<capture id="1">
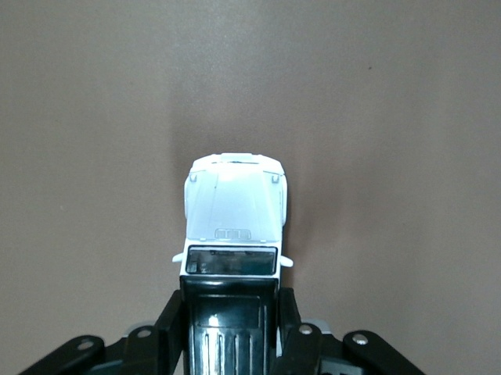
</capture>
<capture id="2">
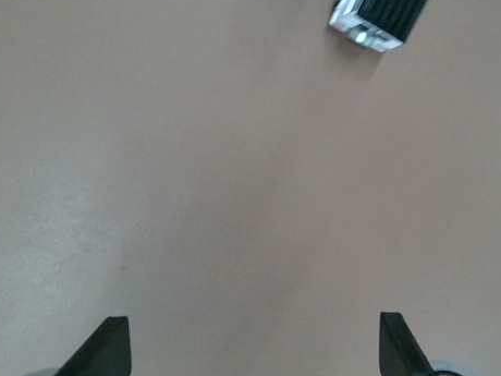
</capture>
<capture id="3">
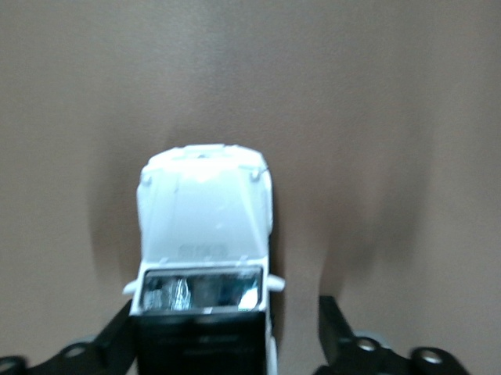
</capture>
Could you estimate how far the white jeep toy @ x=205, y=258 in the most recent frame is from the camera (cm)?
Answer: 12.2 cm.
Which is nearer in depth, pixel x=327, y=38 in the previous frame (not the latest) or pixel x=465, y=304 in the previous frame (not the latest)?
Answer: Pixel x=327, y=38 in the previous frame (not the latest).
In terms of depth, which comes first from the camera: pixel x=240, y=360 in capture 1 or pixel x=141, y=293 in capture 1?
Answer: Pixel x=240, y=360 in capture 1.
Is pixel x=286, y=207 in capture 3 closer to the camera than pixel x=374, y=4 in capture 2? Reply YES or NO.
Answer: YES.
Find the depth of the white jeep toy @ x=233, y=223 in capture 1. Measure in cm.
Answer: 14.3 cm.
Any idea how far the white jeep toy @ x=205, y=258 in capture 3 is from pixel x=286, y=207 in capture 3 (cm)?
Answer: 4.4 cm.
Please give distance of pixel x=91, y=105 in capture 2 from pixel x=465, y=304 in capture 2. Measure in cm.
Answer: 40.4 cm.
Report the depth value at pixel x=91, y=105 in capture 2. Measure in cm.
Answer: 32.2 cm.
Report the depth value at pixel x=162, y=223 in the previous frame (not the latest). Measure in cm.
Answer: 36.1 cm.
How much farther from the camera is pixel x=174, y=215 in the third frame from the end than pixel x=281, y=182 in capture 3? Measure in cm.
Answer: 4.0 cm.
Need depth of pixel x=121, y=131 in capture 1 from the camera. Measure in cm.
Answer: 17.2 cm.
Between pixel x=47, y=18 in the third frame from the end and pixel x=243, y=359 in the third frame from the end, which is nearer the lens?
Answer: Pixel x=243, y=359 in the third frame from the end.
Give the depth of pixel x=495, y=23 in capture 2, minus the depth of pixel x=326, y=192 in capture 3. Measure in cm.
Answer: 19.1 cm.
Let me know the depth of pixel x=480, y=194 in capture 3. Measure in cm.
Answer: 14.0 cm.
